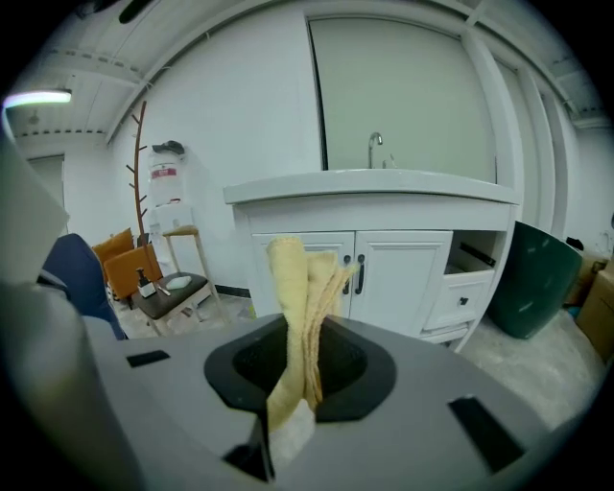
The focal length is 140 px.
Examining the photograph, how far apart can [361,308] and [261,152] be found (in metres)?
0.97

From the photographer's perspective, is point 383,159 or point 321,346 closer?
point 321,346

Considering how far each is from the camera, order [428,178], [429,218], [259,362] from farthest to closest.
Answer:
[429,218], [428,178], [259,362]

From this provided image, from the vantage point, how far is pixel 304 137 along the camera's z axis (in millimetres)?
730

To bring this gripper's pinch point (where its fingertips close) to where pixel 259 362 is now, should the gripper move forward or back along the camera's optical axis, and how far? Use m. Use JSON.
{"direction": "back", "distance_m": 0.042}

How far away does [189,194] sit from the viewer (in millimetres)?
967

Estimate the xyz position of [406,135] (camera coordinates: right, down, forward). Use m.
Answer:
(0.636, -0.700, 0.700)

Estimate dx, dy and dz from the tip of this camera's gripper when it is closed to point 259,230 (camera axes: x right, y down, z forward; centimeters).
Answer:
(-13.2, -9.1, 29.7)

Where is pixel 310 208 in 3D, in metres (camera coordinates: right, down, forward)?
(0.006, -0.090, 0.362)

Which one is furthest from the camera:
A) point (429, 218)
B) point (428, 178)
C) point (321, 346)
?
point (429, 218)

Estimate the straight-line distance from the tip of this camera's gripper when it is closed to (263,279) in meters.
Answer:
0.38

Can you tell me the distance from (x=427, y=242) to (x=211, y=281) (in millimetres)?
913

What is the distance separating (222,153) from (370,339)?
1.21 metres

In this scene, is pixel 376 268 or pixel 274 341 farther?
pixel 376 268

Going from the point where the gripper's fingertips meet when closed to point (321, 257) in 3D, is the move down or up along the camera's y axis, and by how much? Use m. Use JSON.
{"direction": "up", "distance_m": 0.043}

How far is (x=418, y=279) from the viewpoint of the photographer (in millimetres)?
375

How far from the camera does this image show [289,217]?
37.9 cm

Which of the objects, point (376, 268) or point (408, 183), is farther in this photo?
point (376, 268)

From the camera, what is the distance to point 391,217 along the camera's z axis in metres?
0.34

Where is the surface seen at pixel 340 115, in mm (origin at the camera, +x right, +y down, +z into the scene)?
(209, -831, 747)

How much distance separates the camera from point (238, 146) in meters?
0.80

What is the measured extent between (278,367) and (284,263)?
0.07 metres

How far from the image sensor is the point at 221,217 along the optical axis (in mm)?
970

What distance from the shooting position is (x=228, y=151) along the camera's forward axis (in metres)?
0.82

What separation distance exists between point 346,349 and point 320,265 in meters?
0.06

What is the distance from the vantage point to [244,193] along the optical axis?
1.109 feet

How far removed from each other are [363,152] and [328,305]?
98.6 centimetres
